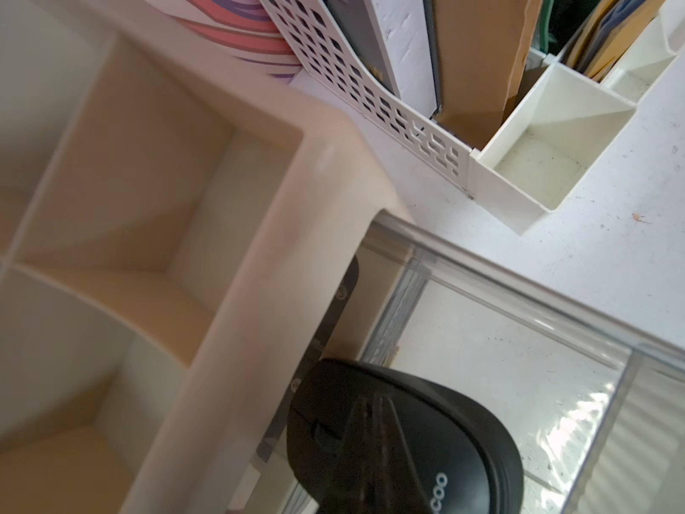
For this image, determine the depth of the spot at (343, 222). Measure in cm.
Depth: 7.2 cm.
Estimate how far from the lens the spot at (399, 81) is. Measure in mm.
223 mm.
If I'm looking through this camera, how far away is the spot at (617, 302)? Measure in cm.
22.9 cm from the camera.
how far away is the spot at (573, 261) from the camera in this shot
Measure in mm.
Its depth is about 244 mm.
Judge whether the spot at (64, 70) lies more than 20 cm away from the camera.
No
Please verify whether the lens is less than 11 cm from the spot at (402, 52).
No
